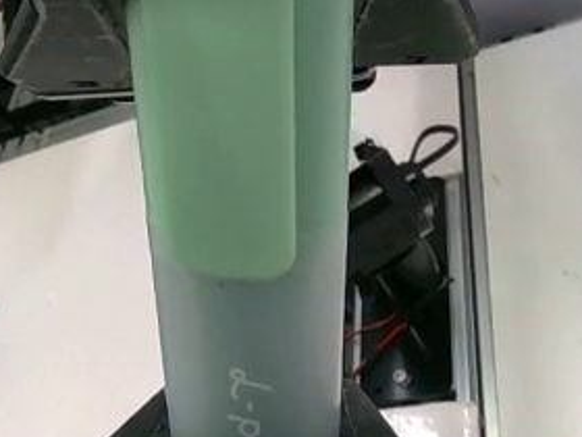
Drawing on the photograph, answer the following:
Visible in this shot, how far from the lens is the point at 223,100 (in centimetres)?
8.4

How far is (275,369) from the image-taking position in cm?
10.1

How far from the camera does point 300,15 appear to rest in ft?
0.266

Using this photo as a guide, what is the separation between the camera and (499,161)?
0.670 m

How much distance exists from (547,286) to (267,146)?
53.0 centimetres

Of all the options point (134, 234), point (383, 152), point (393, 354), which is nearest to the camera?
point (383, 152)

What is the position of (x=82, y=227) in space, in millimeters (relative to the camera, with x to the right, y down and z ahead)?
(-220, 11, 865)

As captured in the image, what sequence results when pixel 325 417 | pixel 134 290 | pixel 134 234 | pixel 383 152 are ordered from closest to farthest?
1. pixel 325 417
2. pixel 383 152
3. pixel 134 290
4. pixel 134 234

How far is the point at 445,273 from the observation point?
0.617 meters

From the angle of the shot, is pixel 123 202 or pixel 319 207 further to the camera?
pixel 123 202

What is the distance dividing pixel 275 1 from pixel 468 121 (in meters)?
0.653

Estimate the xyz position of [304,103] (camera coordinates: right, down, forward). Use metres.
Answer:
(0.001, -0.012, 0.086)

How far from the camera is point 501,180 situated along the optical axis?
2.153ft

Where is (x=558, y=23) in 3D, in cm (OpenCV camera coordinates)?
(25.1, -18.1, 78.0)

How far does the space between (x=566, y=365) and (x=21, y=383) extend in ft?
1.626

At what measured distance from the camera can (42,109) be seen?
1.068 metres

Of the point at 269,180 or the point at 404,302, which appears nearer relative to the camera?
the point at 269,180

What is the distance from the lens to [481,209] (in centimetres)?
64.8

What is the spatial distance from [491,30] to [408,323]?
33.8 centimetres

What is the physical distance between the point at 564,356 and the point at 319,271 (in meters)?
0.487

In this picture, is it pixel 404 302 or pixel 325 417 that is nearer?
pixel 325 417

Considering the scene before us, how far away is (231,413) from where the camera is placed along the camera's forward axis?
103 millimetres
